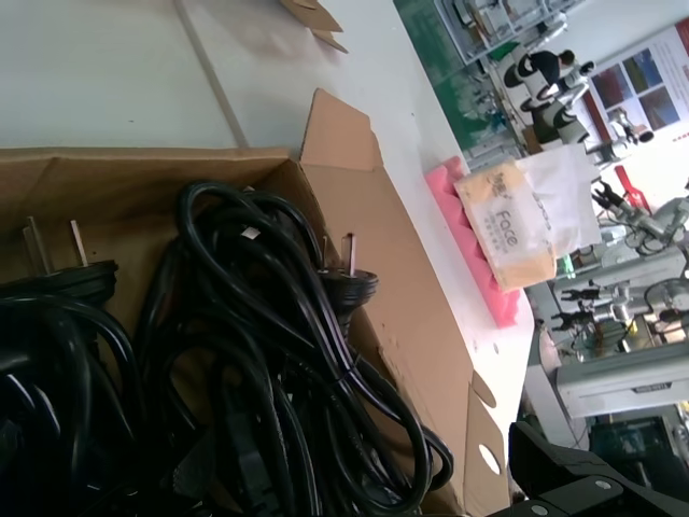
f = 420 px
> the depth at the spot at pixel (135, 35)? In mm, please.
Approximately 239 mm.
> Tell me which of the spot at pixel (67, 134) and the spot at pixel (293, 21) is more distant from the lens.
The spot at pixel (293, 21).
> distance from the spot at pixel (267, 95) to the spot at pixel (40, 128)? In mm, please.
Approximately 168 mm.
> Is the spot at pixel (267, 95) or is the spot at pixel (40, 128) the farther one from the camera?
The spot at pixel (267, 95).
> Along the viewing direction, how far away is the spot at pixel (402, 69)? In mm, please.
Approximately 590 mm.
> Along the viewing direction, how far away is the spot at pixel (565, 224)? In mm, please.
Approximately 522 mm.
